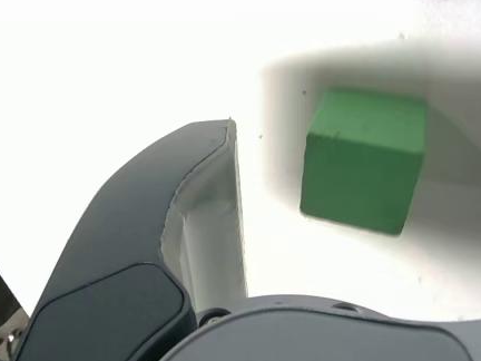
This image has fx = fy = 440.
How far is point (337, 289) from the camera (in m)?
0.254
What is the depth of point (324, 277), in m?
0.253
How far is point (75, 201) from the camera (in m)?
0.303
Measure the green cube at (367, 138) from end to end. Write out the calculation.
Actual span ≈ 5.4 cm
Edge pixels: (347, 223), (378, 92)
Span in pixels = √((378 − 347)² + (223 − 92)²) = 135 px
